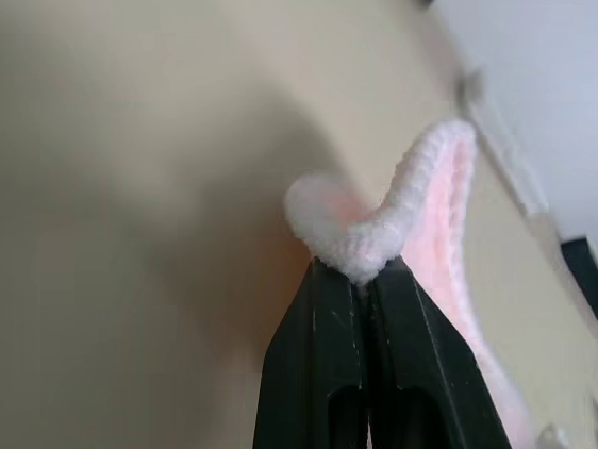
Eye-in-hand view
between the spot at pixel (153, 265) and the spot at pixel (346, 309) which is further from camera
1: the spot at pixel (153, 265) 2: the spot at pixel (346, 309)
1
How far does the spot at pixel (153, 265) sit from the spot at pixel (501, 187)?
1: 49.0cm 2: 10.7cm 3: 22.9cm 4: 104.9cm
1
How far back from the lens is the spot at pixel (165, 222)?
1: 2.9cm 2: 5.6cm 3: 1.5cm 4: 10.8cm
4
